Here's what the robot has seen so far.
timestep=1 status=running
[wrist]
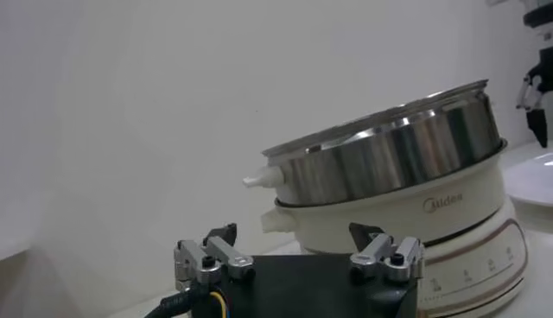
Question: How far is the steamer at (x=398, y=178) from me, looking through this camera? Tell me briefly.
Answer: About 25.4cm from the camera.

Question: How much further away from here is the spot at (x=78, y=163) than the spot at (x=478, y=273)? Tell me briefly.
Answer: Something like 35.6cm.

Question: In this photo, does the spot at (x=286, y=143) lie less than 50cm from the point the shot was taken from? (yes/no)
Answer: Yes.

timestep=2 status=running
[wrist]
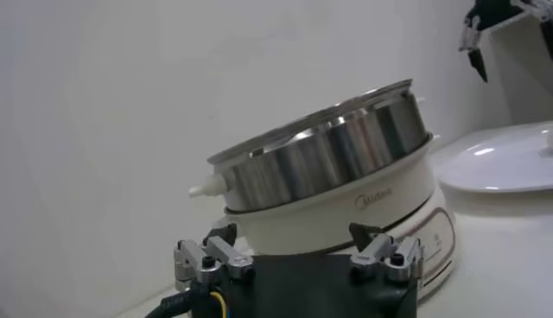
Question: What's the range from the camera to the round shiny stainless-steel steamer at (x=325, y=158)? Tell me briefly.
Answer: Roughly 26.5cm.

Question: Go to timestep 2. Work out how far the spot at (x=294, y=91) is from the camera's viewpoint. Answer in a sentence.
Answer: I'd say 73.0cm.

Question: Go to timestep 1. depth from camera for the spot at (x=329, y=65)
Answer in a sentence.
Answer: The depth is 70.7cm.

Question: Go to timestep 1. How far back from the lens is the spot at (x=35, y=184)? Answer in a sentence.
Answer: It's roughly 59.4cm from the lens.

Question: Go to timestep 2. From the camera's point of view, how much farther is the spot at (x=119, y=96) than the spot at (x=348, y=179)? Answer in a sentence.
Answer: I'd say 34.6cm.

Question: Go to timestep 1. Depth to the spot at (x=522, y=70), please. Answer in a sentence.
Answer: It's about 82.1cm away.

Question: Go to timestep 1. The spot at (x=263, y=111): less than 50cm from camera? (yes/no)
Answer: No.

